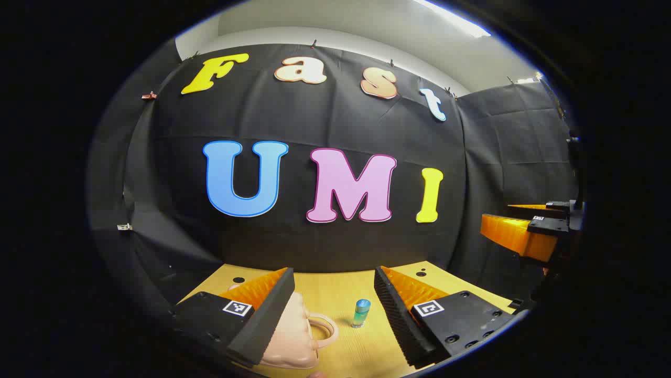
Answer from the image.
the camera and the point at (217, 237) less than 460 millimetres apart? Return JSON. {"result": false}
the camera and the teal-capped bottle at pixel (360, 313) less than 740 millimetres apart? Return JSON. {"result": true}
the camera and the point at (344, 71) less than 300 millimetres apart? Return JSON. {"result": false}
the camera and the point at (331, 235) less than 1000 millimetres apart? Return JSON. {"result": true}
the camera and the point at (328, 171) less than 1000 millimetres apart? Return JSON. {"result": true}
